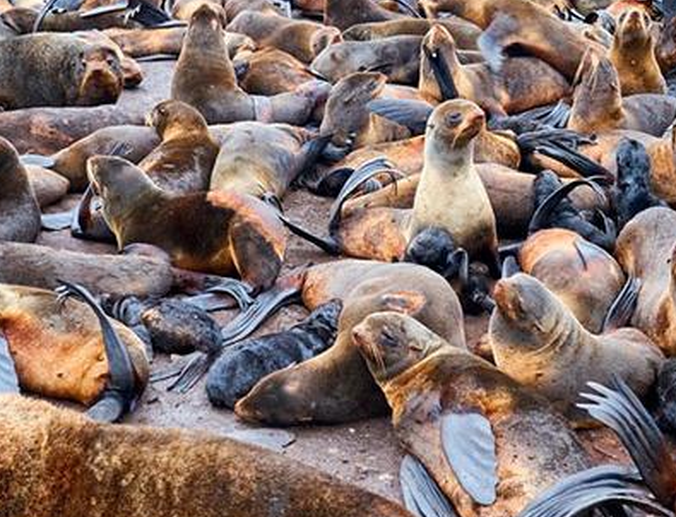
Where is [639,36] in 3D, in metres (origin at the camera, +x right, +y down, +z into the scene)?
(1.65, -1.21, 7.26)

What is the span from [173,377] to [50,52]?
12.4ft

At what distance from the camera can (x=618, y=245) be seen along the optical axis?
5531 millimetres

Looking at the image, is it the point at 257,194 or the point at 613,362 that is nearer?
the point at 613,362

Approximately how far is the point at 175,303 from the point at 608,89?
2782 mm

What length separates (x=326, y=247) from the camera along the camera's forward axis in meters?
5.72

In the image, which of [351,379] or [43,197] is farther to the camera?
[43,197]

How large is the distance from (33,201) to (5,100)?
79.5 inches

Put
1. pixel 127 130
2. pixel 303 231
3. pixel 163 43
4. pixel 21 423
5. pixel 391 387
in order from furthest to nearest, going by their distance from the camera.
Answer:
pixel 163 43 → pixel 127 130 → pixel 303 231 → pixel 391 387 → pixel 21 423

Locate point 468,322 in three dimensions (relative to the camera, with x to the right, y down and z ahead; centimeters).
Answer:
(50, 24, 519)

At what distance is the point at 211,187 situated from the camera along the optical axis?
643 centimetres

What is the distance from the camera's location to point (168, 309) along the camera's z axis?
5051mm

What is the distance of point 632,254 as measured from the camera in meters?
5.41

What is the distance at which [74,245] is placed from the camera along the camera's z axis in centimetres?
598

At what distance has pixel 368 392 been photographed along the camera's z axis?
14.5ft

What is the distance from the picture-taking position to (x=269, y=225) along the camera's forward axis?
5695mm

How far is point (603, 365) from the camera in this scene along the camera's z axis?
4.44 metres

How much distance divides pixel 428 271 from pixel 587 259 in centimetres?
63

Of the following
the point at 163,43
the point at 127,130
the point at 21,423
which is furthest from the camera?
the point at 163,43

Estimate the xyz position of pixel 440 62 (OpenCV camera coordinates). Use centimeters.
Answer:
(54, -104, 719)

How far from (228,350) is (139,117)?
3.13 metres

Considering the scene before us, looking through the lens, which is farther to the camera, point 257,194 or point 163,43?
point 163,43

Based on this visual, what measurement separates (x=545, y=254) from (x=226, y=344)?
131 cm
